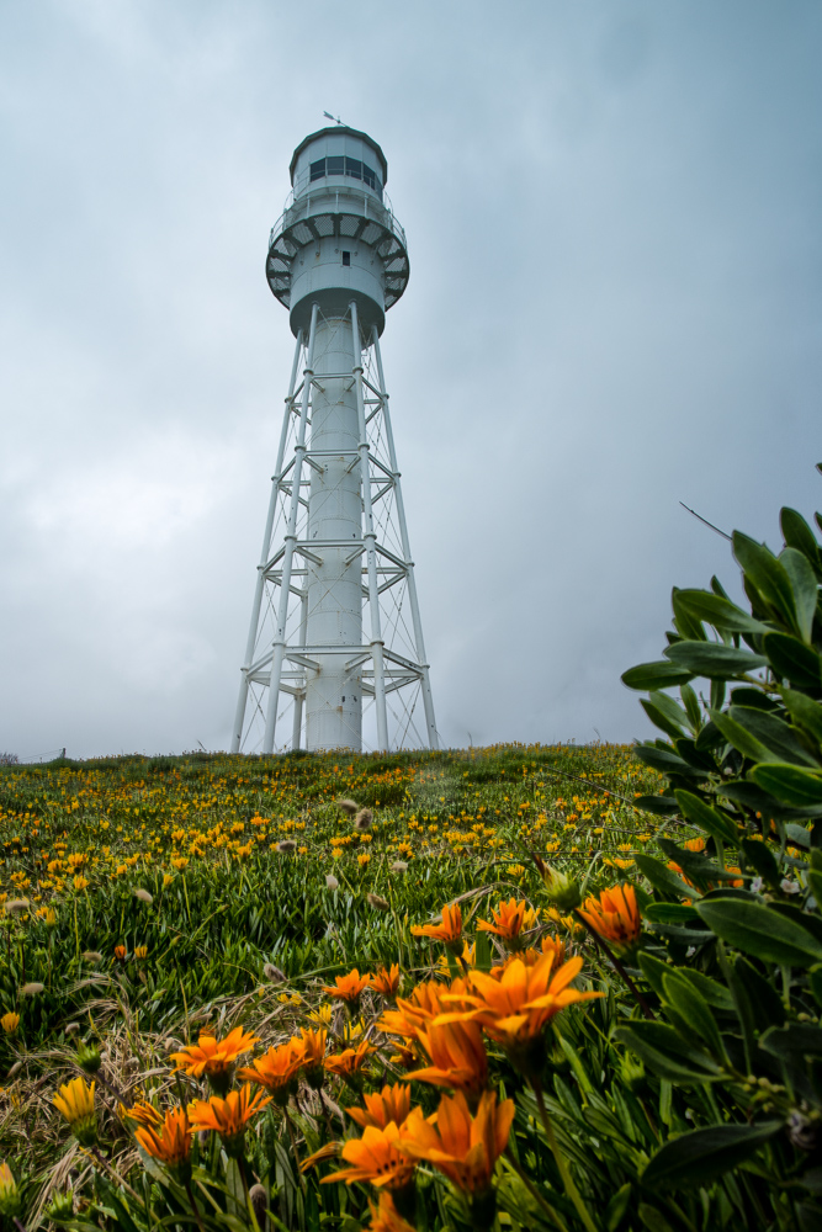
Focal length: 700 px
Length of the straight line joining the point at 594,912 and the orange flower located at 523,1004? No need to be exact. Roughly 8 cm.
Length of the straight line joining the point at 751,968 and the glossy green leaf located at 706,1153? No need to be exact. Roughly 9 cm.
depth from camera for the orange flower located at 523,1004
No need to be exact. Roughly 37 cm.
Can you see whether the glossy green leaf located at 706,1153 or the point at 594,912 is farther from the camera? The point at 594,912.
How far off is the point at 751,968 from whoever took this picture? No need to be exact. Roughly 36 cm.
